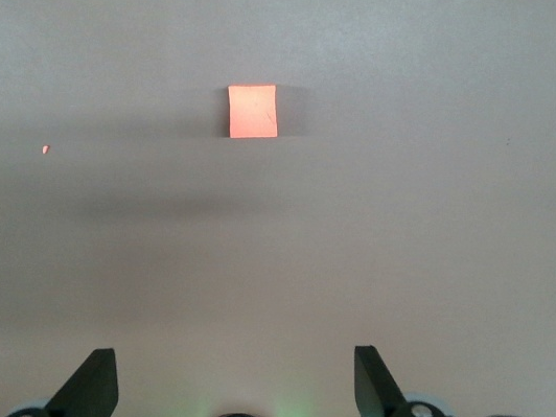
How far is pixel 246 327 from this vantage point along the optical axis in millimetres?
664

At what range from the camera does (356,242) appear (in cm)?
62.0

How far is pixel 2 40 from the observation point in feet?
1.686

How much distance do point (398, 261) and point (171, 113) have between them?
15.89 inches

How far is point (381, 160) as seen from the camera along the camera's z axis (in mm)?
580

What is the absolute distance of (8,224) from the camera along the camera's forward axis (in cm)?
59.7

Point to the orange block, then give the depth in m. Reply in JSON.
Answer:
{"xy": [253, 112], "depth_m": 0.499}

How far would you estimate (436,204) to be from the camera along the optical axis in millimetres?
604

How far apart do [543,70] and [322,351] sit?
52.7 cm

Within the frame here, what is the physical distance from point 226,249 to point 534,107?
0.479m

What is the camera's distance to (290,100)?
1.808ft

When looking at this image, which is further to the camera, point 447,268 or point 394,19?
point 447,268

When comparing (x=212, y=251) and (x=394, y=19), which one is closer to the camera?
(x=394, y=19)

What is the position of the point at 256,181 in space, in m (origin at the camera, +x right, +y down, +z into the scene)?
(-0.031, -0.039, 0.586)

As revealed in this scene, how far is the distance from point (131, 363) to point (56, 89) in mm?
455

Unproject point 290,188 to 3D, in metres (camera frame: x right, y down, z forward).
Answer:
(0.017, -0.029, 0.591)

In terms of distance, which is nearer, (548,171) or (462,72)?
(462,72)

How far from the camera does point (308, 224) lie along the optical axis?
1.998 feet
